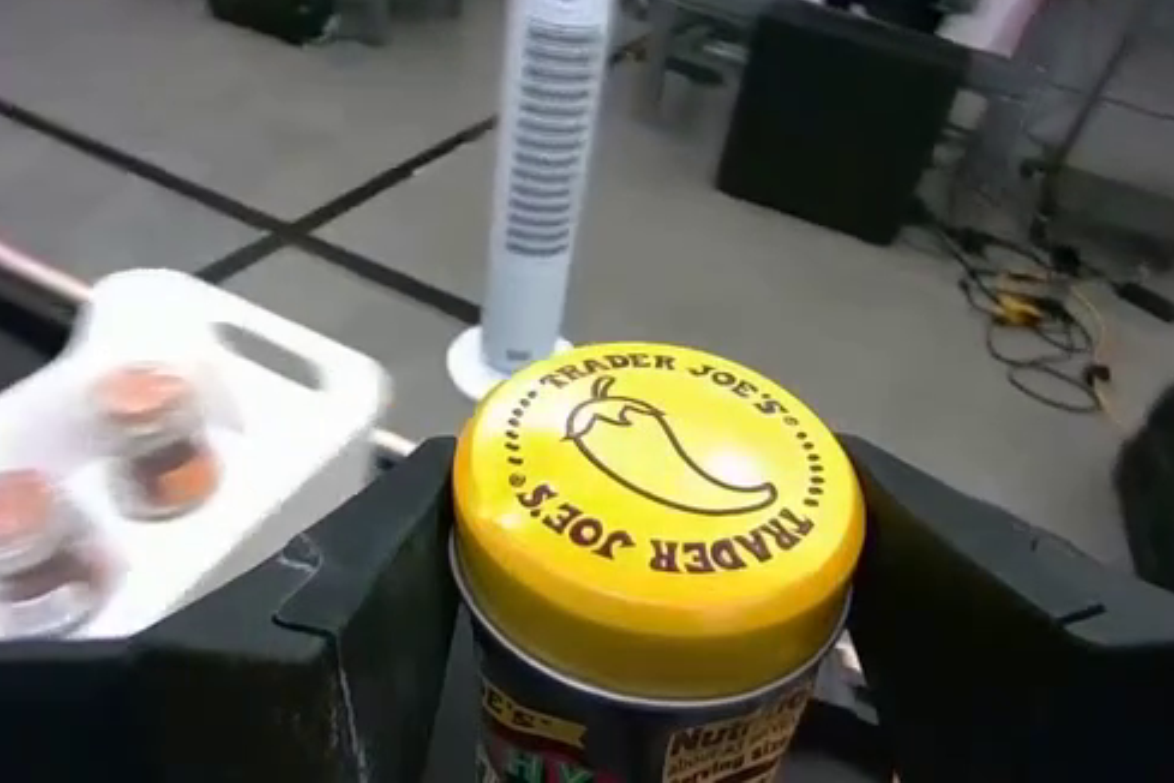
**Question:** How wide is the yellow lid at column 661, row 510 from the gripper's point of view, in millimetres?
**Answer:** 43 millimetres

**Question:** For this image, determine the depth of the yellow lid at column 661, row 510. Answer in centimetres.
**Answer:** 8.1 centimetres

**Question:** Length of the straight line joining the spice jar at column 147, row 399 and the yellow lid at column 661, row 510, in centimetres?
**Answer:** 29.2 centimetres

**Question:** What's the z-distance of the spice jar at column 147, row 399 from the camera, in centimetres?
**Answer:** 31.0 centimetres

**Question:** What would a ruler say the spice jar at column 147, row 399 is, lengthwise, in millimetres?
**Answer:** 64 millimetres

